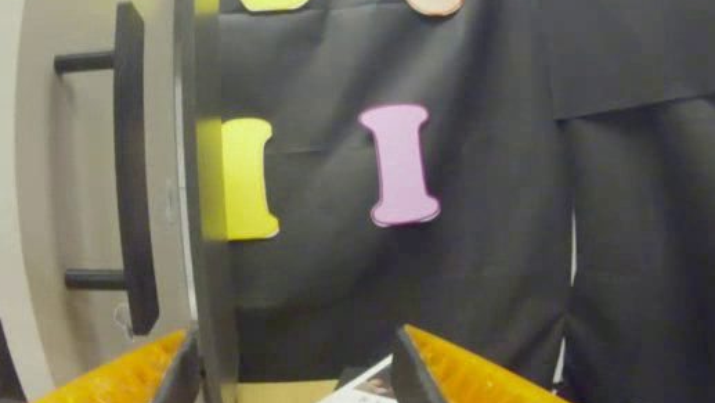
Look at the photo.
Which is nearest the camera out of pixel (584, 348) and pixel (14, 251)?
pixel (14, 251)
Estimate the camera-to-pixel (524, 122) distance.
894 mm
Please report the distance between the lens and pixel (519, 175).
888 mm
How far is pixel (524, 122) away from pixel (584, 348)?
573 mm
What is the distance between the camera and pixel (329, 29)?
894 mm
